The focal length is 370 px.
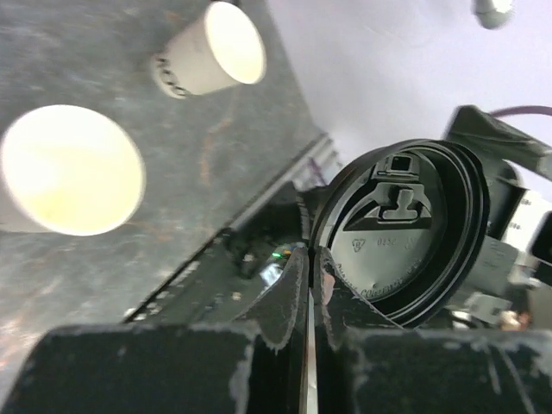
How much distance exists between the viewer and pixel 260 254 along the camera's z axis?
557 millimetres

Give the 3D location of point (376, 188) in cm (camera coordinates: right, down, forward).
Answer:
(4.3, -0.8, 15.4)

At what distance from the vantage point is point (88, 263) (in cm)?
37.1

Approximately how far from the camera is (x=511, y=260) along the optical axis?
267 millimetres

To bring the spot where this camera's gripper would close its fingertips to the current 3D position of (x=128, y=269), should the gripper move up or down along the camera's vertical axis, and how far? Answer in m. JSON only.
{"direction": "down", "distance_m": 0.046}

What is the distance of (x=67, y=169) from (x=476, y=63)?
24.54 inches

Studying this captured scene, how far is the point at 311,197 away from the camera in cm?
50.7

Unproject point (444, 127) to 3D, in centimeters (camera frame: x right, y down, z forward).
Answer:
(32.4, -15.3, 68.4)

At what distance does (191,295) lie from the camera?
1.503 feet

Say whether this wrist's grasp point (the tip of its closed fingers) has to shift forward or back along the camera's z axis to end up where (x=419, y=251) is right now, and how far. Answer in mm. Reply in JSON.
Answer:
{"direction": "forward", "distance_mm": 25}

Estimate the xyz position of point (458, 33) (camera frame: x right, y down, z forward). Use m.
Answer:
(0.307, -0.293, 0.595)

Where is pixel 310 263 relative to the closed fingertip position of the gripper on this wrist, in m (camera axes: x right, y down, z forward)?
(-0.002, 0.000, -0.023)

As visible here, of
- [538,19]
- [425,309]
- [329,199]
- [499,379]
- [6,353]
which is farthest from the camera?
[538,19]

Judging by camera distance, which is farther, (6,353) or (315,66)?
(315,66)

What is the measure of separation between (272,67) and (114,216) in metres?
0.478

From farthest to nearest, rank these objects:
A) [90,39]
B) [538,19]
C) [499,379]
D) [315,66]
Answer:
[315,66] → [538,19] → [90,39] → [499,379]

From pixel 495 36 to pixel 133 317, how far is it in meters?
0.662

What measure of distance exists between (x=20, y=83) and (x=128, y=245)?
0.568 feet

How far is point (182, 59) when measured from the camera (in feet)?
1.387

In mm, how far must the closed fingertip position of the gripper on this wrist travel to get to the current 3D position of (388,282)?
48

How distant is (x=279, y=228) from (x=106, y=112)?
0.889 feet

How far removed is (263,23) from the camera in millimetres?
673

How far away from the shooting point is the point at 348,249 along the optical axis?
0.159 metres

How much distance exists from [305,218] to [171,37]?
29.3 centimetres

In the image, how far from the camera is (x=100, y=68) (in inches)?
16.12

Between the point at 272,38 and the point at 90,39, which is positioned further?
the point at 272,38
